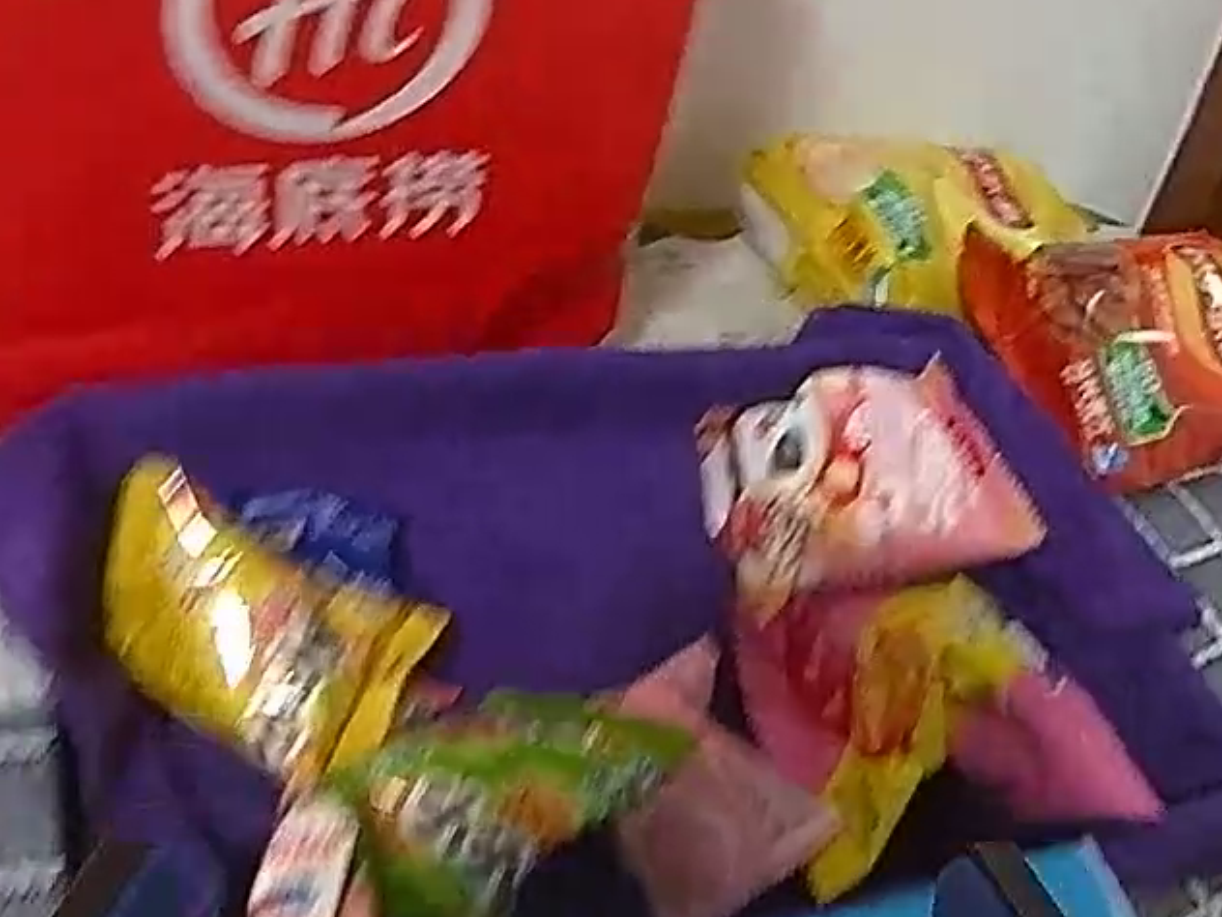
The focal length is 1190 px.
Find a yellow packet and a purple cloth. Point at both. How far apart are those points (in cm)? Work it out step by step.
Yellow packet: pixel (294, 664), depth ≈ 26.9 cm
Purple cloth: pixel (542, 480), depth ≈ 37.8 cm
Offset across the image ≈ 7.3 cm
Depth offset = 37.8 − 26.9 = 10.9 cm
Straight-line distance = √(offset across the image² + depth offset²) = √(7.3² + 10.9²) = 13.1 cm
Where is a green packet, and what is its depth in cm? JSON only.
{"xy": [478, 794], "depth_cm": 25.2}
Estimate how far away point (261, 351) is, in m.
0.360
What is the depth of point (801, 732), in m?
0.315
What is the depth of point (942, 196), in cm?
47.0
